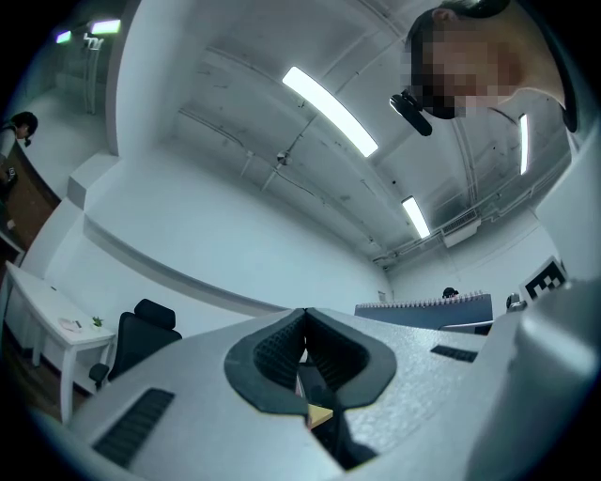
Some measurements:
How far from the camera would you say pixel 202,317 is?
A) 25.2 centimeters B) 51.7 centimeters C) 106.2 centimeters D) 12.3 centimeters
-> C)
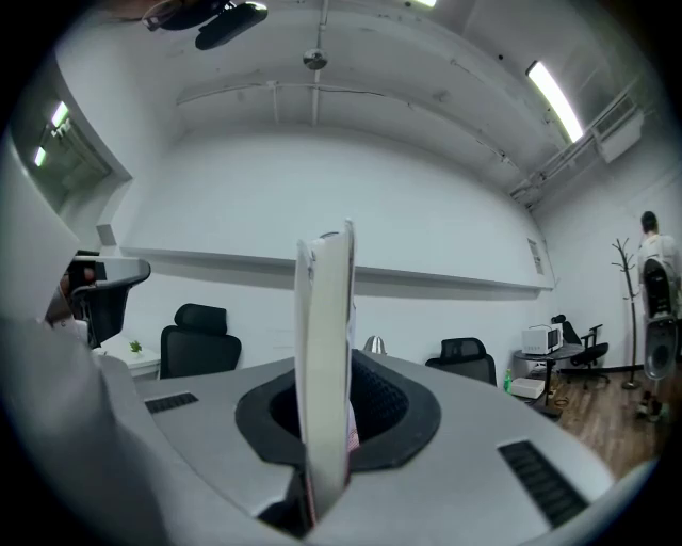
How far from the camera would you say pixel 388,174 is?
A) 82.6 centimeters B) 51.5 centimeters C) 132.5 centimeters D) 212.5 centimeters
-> C)
